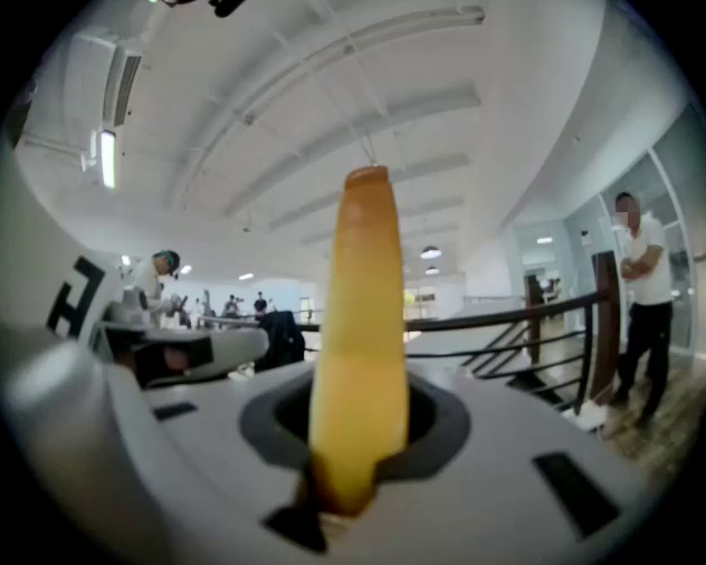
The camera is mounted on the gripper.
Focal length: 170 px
| depth order the spot at pixel (498, 335) vs the spot at pixel (284, 146) - farther | The spot at pixel (284, 146). |
| the spot at pixel (270, 192) z-depth | 3.2 m. |
| distance the spot at pixel (469, 155) to the spot at pixel (498, 335) | 3.2 m. |
